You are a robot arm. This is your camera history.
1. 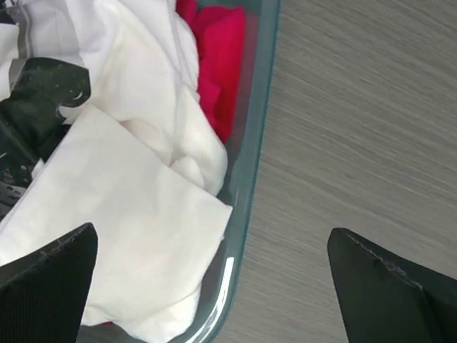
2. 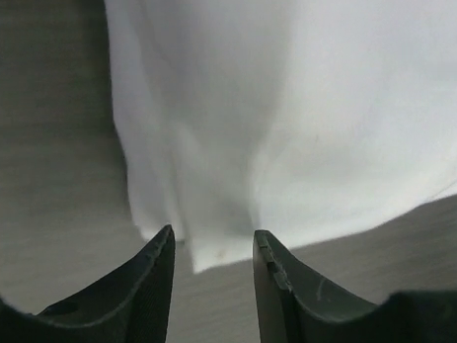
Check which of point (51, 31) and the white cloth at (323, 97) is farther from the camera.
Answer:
the white cloth at (323, 97)
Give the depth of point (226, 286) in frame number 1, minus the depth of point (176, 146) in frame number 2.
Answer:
124 millimetres
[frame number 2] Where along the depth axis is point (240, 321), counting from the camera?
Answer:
approximately 239 millimetres
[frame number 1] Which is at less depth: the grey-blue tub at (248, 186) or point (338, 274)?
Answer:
point (338, 274)
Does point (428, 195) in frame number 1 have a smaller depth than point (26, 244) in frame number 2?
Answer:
no
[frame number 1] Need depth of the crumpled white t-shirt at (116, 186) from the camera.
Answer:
approximately 249 millimetres
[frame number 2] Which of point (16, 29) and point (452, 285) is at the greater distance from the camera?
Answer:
point (452, 285)
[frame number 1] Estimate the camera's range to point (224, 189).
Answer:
approximately 291 millimetres
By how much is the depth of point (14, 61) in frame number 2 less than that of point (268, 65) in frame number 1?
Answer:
174 millimetres
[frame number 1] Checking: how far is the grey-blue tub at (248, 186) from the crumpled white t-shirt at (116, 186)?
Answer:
approximately 92 millimetres
